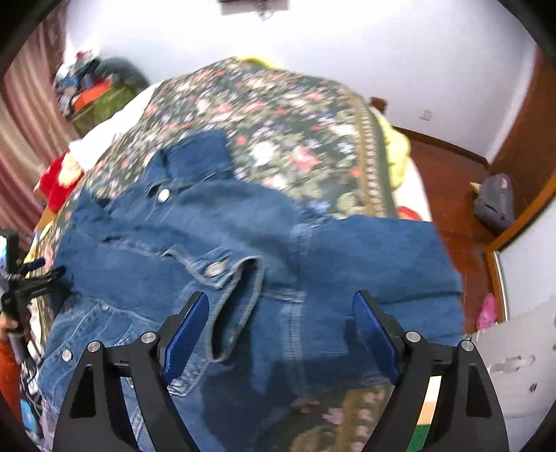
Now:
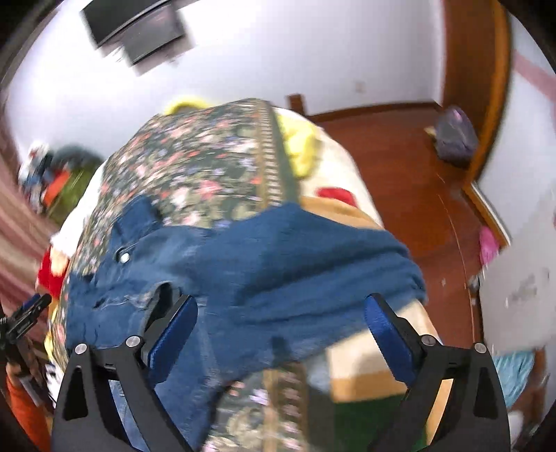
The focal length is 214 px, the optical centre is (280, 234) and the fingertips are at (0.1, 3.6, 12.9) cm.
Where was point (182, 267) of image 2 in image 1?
[268, 241]
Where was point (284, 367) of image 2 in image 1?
[370, 388]
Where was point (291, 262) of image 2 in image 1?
[418, 284]
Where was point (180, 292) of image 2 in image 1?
[264, 274]
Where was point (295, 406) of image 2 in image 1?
[366, 427]
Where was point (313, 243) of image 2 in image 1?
[436, 271]
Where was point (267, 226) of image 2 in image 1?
[407, 237]
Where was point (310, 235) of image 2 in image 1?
[436, 262]
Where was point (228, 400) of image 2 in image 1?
[296, 417]
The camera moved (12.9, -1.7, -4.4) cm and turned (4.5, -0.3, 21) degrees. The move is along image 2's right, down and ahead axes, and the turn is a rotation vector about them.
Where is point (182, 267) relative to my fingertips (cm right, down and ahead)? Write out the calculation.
Match in image 1: (268, 241)
Lens distortion: too large to triangulate
Estimated depth ≈ 25.3 cm
Right of the camera ≈ -12.6 cm
Down from the camera ≈ 4.2 cm
From the fingertips = (right, down, depth) - fingertips = (-12.6, 4.2, 25.3) - (0.1, 3.6, 12.9) = (-12.7, 0.6, 12.4) cm
Is that point where the fingertips would close? no
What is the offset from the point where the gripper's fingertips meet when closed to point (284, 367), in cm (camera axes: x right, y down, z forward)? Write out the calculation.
Match in image 1: (370, 388)
Lens distortion: too large to triangulate
Estimated depth ≈ 18.5 cm
Right of the camera ≈ 0.4 cm
Down from the camera ≈ 13.3 cm
From the fingertips = (right, down, depth) - fingertips = (0.4, 13.3, 18.5) - (0.1, 3.6, 12.9) = (0.3, 9.7, 5.6) cm
Is that point where the fingertips would close? no
